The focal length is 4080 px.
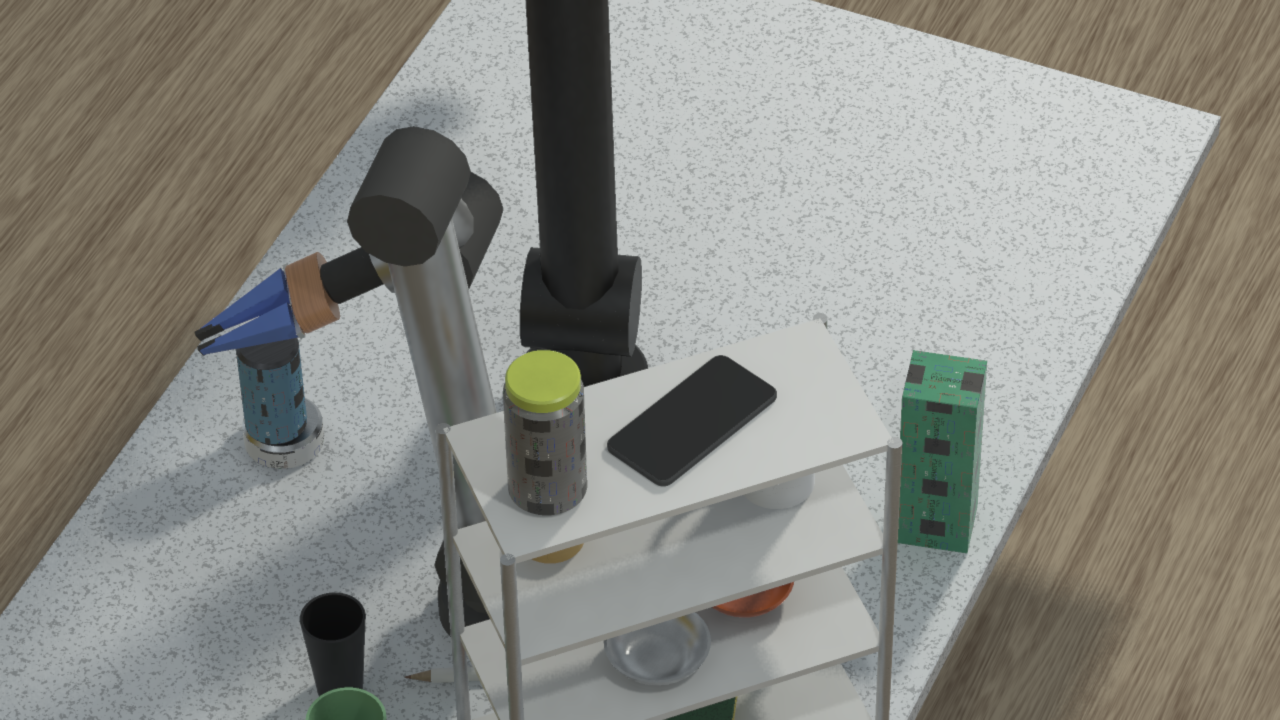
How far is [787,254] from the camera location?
14.914 ft

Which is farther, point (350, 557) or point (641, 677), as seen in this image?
point (350, 557)

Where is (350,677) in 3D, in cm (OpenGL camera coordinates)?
(-28.9, -31.6, -407.1)

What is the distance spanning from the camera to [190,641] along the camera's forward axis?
4.17 metres

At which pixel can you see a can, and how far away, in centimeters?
[272,391], 424.5 centimeters

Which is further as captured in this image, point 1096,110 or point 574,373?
point 1096,110

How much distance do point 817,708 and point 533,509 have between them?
531mm

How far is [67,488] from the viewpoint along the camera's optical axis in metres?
5.25

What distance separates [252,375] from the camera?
4.23 meters

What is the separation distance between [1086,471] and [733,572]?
149.3 cm

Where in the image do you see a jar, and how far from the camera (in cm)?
(545, 433), 360.6 cm

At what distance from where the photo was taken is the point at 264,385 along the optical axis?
4238mm

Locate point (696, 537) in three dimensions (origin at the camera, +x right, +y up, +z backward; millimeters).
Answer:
(53, -168, -3862)

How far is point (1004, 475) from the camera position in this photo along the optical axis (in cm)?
431.0

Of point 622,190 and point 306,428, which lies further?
point 622,190

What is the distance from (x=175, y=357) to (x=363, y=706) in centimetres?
150.1

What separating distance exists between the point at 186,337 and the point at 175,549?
1.21m

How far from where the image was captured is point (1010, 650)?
5.04 m

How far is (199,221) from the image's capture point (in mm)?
5587
